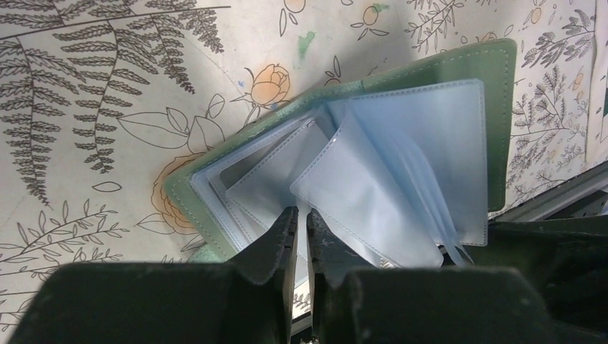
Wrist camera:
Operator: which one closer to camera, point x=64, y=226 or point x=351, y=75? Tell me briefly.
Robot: point x=64, y=226
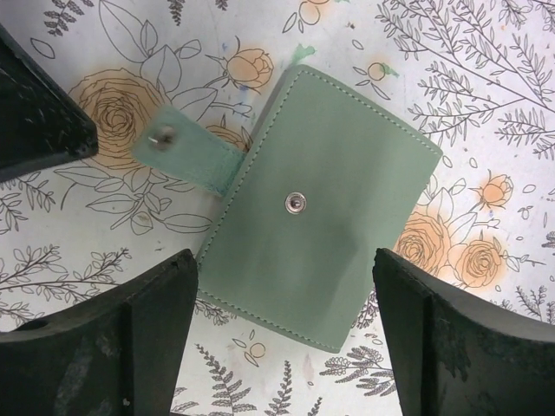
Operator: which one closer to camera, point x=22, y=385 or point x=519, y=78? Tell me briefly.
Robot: point x=22, y=385
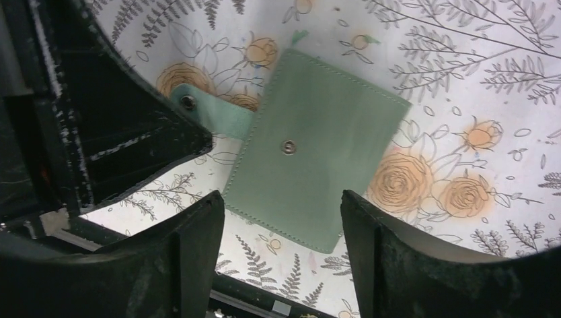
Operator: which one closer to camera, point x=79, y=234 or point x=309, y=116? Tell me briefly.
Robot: point x=309, y=116
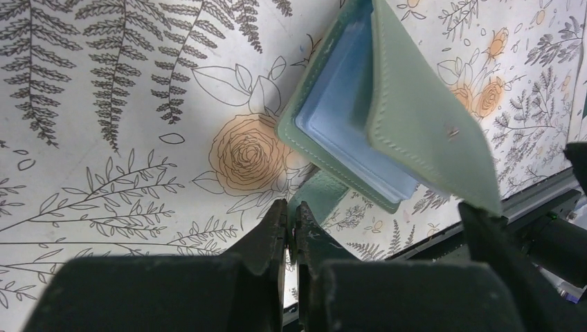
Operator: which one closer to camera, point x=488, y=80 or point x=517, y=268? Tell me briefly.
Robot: point x=517, y=268
